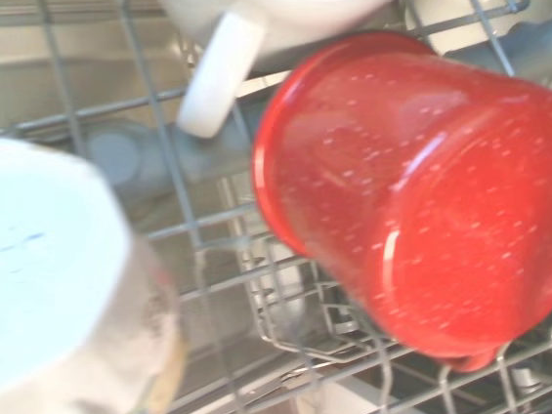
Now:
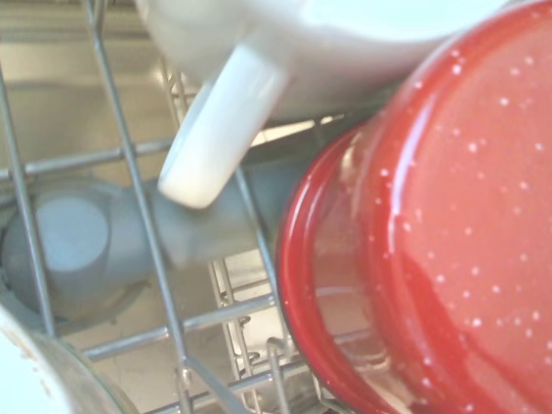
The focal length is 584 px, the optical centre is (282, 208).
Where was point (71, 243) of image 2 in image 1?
[114, 165]
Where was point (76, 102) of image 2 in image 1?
[113, 74]
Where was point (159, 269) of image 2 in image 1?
[178, 182]
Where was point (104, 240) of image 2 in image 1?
[137, 163]
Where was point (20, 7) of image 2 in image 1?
out of view
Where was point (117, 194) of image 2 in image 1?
[146, 130]
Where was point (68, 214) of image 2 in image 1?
[111, 144]
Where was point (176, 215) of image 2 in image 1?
[190, 144]
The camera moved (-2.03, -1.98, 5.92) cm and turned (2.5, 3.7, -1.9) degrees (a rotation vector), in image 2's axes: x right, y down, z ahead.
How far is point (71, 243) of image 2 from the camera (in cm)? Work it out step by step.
Same point in image 1: (114, 165)
Lens distortion: small
Without the rotation = (114, 165) rotated by (-2.5, -3.7, 1.9) degrees = (74, 184)
Shift in y = 184 - 243 = -59 px
Pixels from centre = 184 - 208 = -24 px
Depth = (focal length * move down - pixels from centre * move ahead) / shift = (584 * (-1.98) - (-24) * 5.92) / (-59) = (-1156.32 - (-142.08)) / (-59) = -1014.24 / (-59) = 17.2 cm
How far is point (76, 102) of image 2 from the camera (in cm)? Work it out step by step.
Same point in image 1: (113, 74)
Lens distortion: small
Without the rotation = (113, 74) rotated by (-2.5, -3.7, 1.9) degrees = (77, 92)
Shift in y = 92 - 102 = -10 px
Pixels from centre = 92 - 208 = -116 px
Depth = (focal length * move down - pixels from centre * move ahead) / shift = (584 * (-1.98) - (-116) * 5.92) / (-10) = (-1156.32 - (-686.72)) / (-10) = -469.6 / (-10) = 47.0 cm
